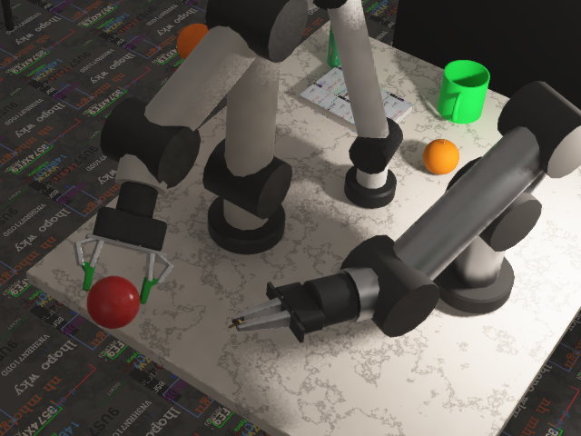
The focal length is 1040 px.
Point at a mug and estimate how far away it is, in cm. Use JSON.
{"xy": [463, 98], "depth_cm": 200.6}
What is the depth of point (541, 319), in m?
1.712
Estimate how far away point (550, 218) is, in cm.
187.8
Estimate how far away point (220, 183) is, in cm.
170.6
